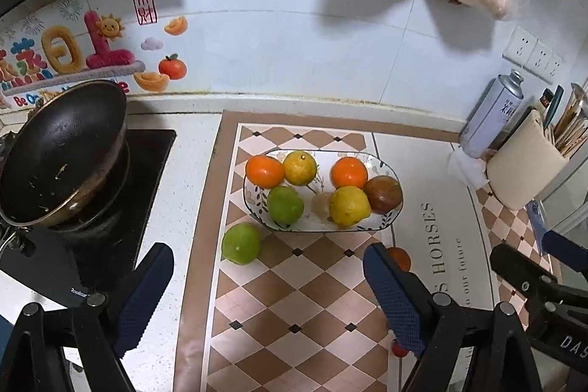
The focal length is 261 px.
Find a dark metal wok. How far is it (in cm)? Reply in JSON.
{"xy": [61, 155], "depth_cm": 41.5}
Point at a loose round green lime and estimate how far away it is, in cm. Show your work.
Position in the image: (242, 243)
Endpoints: (242, 222), (242, 265)
Size in pixels = 265 - 222 = 43 px
True size ≈ 6.3 cm
Depth = focal length × true size / size in pixels = 261 × 6.3 / 43 = 38.2 cm
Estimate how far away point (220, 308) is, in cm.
33.9
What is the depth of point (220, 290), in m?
0.35
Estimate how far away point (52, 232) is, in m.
0.38
